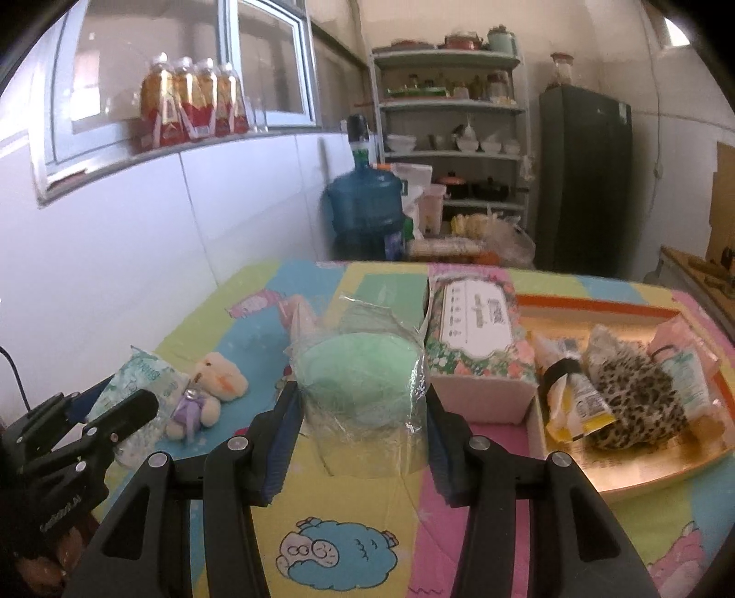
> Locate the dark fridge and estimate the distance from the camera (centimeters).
(584, 184), 120.3 cm
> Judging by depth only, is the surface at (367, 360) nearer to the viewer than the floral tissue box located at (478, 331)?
yes
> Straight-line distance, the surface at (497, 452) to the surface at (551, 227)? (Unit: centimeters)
approx. 203.0 cm
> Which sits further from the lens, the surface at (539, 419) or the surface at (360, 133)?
the surface at (360, 133)
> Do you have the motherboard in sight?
no
